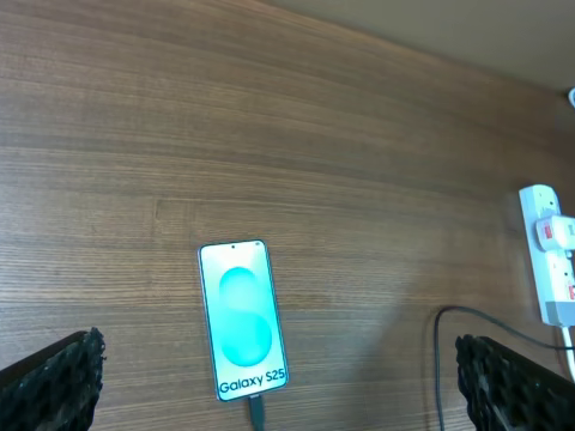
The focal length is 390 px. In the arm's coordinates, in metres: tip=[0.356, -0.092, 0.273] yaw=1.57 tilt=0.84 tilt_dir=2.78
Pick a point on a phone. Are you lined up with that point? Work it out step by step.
Phone: at (250, 366)
Going straight down, the gripper lands at: (165, 345)
Offset right in the image ~ 0.078 m
Offset up in the image ~ -0.018 m
Image right, in the arm's axes = (cos(yaw), sin(yaw)) = (cos(1.57), sin(1.57)) = (0.001, 1.000)
Image up, in the arm's axes = (-sin(yaw), cos(yaw)) = (-1.000, 0.001)
Move = offset right * image right + offset up * image up = 0.078 * (0.001, 1.000) + (-0.018) * (-1.000, 0.001) = (0.018, 0.078) m
Goal = tip + move = (0.356, -0.092) + (0.018, 0.078) = (0.374, -0.014) m
Distance to move = sqrt(0.018**2 + 0.078**2) = 0.080 m
Lined up (within 0.02 m)? 0.080 >= 0.02, so no
